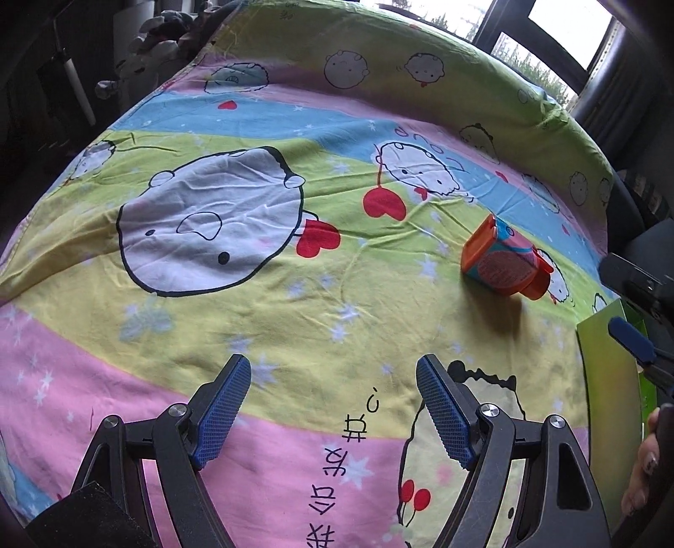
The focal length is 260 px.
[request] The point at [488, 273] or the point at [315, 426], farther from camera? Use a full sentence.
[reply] Of the two, the point at [488, 273] and the point at [315, 426], the farther is the point at [488, 273].
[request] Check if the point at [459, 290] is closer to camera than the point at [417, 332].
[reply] no
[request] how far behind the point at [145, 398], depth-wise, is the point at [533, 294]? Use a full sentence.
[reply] Compared with the point at [145, 398], the point at [533, 294] is farther from the lens by 74 mm.
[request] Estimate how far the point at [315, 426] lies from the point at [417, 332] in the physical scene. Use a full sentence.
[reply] From the point at [417, 332] to the point at [315, 426] it is 88 mm.
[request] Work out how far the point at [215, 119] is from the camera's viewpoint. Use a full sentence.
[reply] Along the camera's viewing axis, the point at [215, 119] is 240 mm out.
